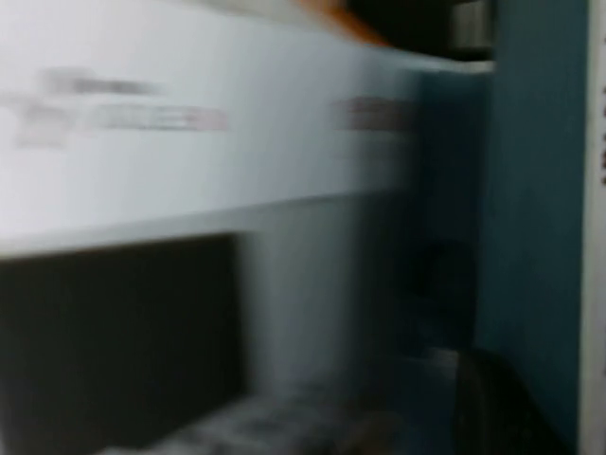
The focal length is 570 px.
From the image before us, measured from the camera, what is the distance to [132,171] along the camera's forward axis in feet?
0.406

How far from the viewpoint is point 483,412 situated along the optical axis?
0.089 metres

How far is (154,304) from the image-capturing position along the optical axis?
0.423 ft

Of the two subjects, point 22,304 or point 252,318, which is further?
point 252,318

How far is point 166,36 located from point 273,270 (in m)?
0.066

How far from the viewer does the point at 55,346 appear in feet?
0.370

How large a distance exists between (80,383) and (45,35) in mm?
68

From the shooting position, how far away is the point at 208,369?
143 millimetres

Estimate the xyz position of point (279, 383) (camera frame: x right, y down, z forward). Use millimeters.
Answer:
(-5, 43, 164)

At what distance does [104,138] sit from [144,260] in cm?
2.7

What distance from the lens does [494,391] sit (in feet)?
0.311

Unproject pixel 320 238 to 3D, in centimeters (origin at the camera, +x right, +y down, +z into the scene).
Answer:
(0.7, 0.1, 17.2)

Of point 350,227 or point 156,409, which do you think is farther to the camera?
point 350,227

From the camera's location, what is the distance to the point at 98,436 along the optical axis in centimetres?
12.1

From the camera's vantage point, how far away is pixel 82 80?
114 millimetres

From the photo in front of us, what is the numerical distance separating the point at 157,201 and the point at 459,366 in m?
0.073

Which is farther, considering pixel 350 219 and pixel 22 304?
pixel 350 219

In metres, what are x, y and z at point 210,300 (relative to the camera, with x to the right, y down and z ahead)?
(-0.021, 0.016, 0.141)

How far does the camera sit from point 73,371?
0.380 feet
